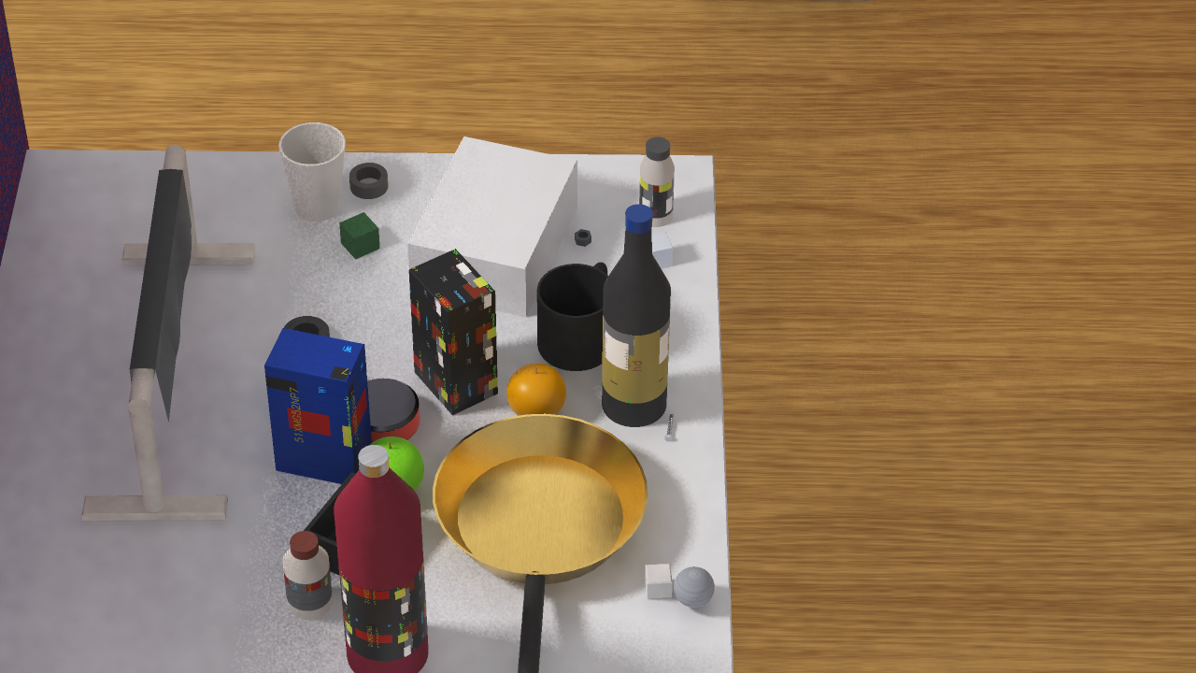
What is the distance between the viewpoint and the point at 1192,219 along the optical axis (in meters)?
4.881

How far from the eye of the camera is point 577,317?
126.94 inches

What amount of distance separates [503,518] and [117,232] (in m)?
0.681

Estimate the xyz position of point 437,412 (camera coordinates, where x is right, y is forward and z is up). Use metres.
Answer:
(-0.187, 3.237, -0.089)

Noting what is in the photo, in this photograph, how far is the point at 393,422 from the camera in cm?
317.7

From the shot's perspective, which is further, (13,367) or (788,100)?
(788,100)

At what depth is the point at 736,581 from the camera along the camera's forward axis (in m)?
4.285

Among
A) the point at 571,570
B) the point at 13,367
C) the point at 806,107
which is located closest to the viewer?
the point at 571,570

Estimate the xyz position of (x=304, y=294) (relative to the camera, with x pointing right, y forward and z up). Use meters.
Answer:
(-0.357, 3.375, 0.051)

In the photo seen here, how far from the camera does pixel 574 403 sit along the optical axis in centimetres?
324.9

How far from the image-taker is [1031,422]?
14.865 ft

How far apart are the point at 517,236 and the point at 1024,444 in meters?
1.434

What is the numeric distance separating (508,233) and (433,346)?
21.2 cm

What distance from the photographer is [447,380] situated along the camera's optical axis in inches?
126.09

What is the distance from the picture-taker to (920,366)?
4.618 m

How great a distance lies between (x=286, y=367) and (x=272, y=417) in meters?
0.086
